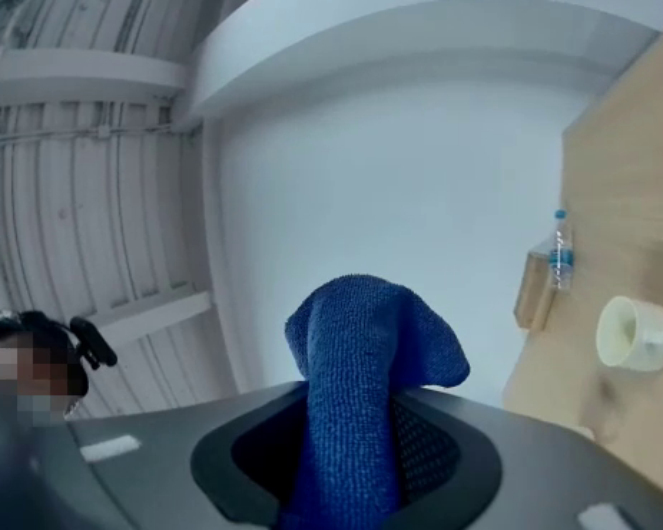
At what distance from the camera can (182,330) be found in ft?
5.434

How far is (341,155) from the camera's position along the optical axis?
0.866 m

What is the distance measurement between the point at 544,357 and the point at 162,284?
2236 millimetres

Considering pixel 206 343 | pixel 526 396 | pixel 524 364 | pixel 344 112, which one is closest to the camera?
pixel 526 396

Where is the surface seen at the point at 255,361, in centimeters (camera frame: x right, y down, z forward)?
(-63.8, 78.9, 165.9)

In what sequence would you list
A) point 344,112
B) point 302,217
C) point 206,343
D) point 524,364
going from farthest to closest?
point 206,343, point 302,217, point 344,112, point 524,364

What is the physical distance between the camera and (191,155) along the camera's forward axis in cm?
139.6

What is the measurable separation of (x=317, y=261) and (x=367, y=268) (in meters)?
0.267

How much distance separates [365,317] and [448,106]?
848 millimetres

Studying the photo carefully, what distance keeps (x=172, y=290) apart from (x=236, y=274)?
65.5cm

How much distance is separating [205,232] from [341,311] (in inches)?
62.91

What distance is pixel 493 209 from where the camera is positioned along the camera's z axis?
0.593 meters

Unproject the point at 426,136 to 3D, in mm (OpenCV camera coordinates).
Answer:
(323, -458, 664)

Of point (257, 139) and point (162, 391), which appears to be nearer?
point (257, 139)

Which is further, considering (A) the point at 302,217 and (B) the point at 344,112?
(A) the point at 302,217

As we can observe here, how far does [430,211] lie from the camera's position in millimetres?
717

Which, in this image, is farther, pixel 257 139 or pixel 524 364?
pixel 257 139

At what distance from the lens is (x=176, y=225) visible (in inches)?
60.82

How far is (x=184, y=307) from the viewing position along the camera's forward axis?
1.416 metres

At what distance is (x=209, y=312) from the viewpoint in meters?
1.666

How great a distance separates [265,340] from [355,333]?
1558mm

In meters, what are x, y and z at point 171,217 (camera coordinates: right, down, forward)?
(-1.254, -0.384, 1.498)

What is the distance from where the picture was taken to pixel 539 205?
50.3cm
